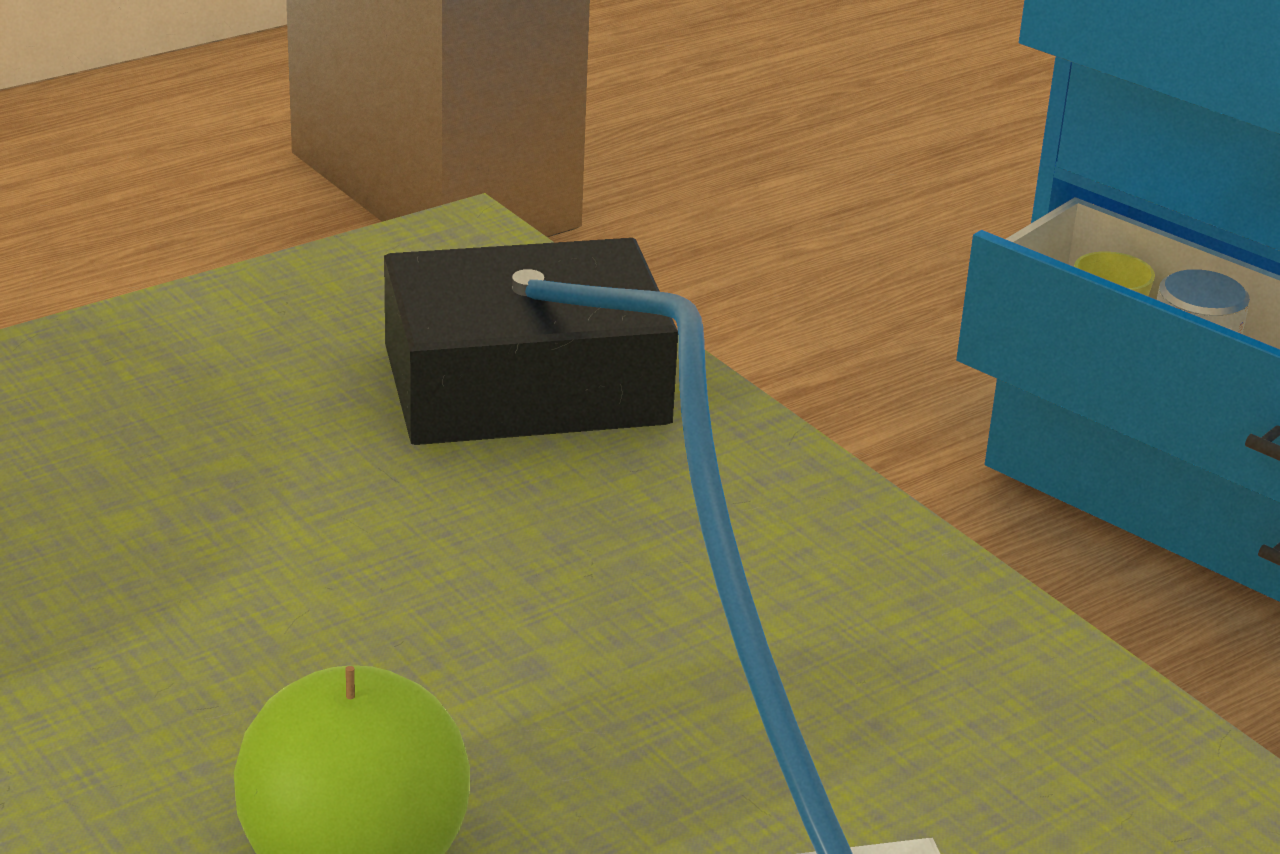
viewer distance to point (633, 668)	81 cm
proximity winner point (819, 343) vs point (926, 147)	point (819, 343)
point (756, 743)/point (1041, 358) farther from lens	point (1041, 358)
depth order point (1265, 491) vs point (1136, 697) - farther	point (1265, 491)
